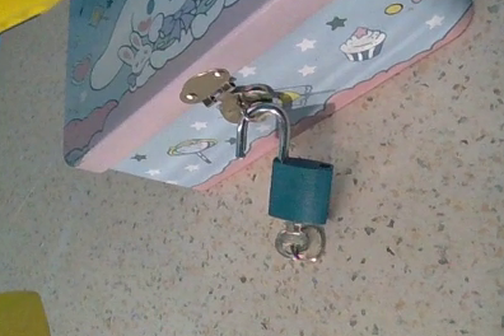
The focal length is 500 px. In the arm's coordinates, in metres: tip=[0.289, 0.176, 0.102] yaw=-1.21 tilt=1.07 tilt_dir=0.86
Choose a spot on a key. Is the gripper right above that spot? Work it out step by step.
Key: at (299, 242)
Going straight down, the gripper lands at: (479, 328)
Gap right in the picture ≈ -0.069 m
Gap up in the picture ≈ 0.036 m
Picture right, in the arm's axes = (cos(yaw), sin(yaw)) = (cos(-1.21), sin(-1.21)) = (0.353, -0.936)
Picture up, in the arm's axes = (-sin(yaw), cos(yaw)) = (0.936, 0.353)
Move = gap right × picture right + gap up × picture up = -0.069 × (0.353, -0.936) + 0.036 × (0.936, 0.353) = (0.009, 0.077) m
New position = tip + move = (0.289, 0.176) + (0.009, 0.077) = (0.298, 0.253) m
Length of the move = √(0.009² + 0.077²) = 0.078 m
Lined up (within 0.02 m)? 0.078 ≥ 0.02, so no
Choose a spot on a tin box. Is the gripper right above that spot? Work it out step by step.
Tin box: at (237, 11)
Going straight down, the gripper lands at: (479, 328)
Gap right in the picture ≈ -0.033 m
Gap up in the picture ≈ 0.095 m
Picture right, in the arm's axes = (cos(yaw), sin(yaw)) = (cos(-1.21), sin(-1.21)) = (0.353, -0.936)
Picture up, in the arm's axes = (-sin(yaw), cos(yaw)) = (0.936, 0.353)
Move = gap right × picture right + gap up × picture up = -0.033 × (0.353, -0.936) + 0.095 × (0.936, 0.353) = (0.077, 0.064) m
New position = tip + move = (0.289, 0.176) + (0.077, 0.064) = (0.366, 0.240) m
Length of the move = √(0.077² + 0.064²) = 0.100 m
Lined up (within 0.02 m)? 0.100 ≥ 0.02, so no
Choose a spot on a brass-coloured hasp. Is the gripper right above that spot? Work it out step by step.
Brass-coloured hasp: at (208, 88)
Going straight down, the gripper lands at: (479, 328)
Gap right in the picture ≈ -0.061 m
Gap up in the picture ≈ 0.083 m
Picture right, in the arm's axes = (cos(yaw), sin(yaw)) = (cos(-1.21), sin(-1.21)) = (0.353, -0.936)
Picture up, in the arm's axes = (-sin(yaw), cos(yaw)) = (0.936, 0.353)
Move = gap right × picture right + gap up × picture up = -0.061 × (0.353, -0.936) + 0.083 × (0.936, 0.353) = (0.056, 0.086) m
New position = tip + move = (0.289, 0.176) + (0.056, 0.086) = (0.345, 0.262) m
Length of the move = √(0.056² + 0.086²) = 0.103 m
Lined up (within 0.02 m)? 0.103 ≥ 0.02, so no
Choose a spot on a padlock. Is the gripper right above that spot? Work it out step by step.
Padlock: at (299, 187)
Going straight down, the gripper lands at: (479, 328)
Gap right in the picture ≈ -0.055 m
Gap up in the picture ≈ 0.053 m
Picture right, in the arm's axes = (cos(yaw), sin(yaw)) = (cos(-1.21), sin(-1.21)) = (0.353, -0.936)
Picture up, in the arm's axes = (-sin(yaw), cos(yaw)) = (0.936, 0.353)
Move = gap right × picture right + gap up × picture up = -0.055 × (0.353, -0.936) + 0.053 × (0.936, 0.353) = (0.030, 0.070) m
New position = tip + move = (0.289, 0.176) + (0.030, 0.070) = (0.319, 0.246) m
Length of the move = √(0.030² + 0.070²) = 0.076 m
Lined up (within 0.02 m)? 0.076 ≥ 0.02, so no
